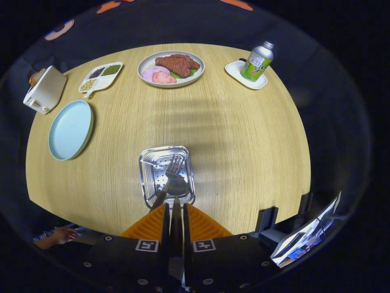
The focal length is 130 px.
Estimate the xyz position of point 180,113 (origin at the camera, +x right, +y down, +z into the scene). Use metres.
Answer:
(-0.034, -0.095, 0.321)

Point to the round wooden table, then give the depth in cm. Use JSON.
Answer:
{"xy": [238, 134], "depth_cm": 32.0}

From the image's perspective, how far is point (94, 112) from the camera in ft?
1.002

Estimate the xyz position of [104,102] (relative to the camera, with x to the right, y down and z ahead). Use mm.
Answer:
(-269, -160, 316)

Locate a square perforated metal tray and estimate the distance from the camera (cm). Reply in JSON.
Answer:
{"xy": [147, 179], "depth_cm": 26.6}

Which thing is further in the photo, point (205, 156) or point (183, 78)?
point (183, 78)

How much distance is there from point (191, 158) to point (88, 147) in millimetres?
282

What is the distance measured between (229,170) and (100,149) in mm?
328

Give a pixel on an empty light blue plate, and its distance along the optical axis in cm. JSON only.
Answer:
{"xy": [71, 129], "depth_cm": 27.7}

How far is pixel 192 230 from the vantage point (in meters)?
0.083

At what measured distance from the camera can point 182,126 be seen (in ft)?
1.028

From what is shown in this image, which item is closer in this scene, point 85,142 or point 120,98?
point 85,142

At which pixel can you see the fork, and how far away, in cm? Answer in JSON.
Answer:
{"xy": [170, 173], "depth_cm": 27.0}

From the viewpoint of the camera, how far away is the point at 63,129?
0.271 m

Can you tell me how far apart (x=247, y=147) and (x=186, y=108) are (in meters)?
0.187

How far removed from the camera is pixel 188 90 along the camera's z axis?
34.0 cm

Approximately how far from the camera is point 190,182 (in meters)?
0.273

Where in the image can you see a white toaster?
[44, 90]

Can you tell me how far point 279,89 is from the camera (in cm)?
38.1

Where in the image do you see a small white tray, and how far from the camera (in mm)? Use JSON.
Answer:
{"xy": [236, 70], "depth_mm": 373}

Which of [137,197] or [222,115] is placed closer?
[137,197]

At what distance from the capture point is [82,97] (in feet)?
1.044

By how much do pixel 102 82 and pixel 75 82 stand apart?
0.235 meters
